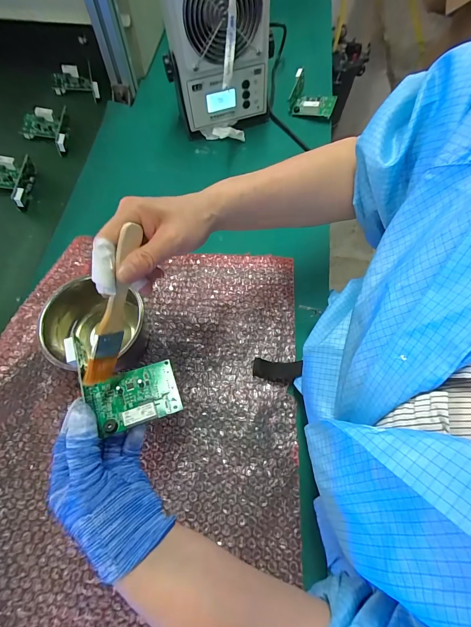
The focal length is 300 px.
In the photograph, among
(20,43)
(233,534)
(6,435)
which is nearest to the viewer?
(233,534)

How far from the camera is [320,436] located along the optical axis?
23.6cm

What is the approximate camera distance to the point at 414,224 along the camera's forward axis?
229mm

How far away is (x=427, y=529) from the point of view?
0.494 ft

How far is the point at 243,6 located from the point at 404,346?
507 mm

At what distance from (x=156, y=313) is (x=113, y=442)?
189mm

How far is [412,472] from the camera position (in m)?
0.147

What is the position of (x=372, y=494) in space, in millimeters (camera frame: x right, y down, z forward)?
(83, 110, 180)

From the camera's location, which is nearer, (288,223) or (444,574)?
(444,574)

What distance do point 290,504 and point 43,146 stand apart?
0.735m

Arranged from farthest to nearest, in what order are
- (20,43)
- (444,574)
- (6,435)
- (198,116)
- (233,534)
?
(20,43) > (198,116) > (6,435) > (233,534) > (444,574)

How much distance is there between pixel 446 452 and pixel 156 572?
217 mm

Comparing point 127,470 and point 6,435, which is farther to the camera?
point 6,435

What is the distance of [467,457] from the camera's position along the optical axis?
136 mm

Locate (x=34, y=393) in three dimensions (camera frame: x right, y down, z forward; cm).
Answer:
(-25.9, 10.3, 38.2)

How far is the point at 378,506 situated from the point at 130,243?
10.05 inches

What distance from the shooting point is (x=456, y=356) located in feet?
0.533

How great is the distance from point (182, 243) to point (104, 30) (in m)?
0.548

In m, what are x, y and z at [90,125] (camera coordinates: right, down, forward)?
(-0.296, -0.384, 0.605)

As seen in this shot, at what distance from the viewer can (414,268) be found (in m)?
0.199

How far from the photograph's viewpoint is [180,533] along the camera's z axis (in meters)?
0.246

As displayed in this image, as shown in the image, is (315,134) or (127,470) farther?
(315,134)

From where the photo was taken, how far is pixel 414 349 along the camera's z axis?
189 mm
